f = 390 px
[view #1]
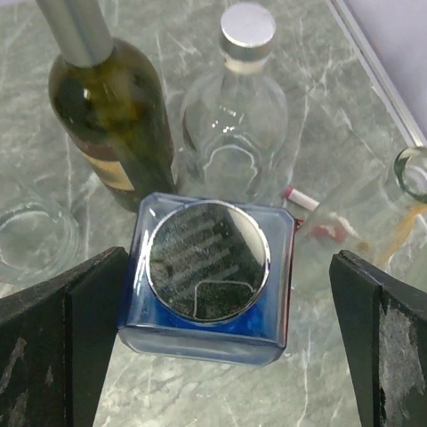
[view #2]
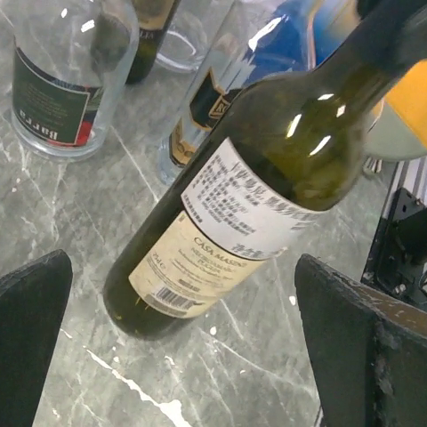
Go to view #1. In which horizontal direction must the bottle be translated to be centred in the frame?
right
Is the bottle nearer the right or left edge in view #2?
left
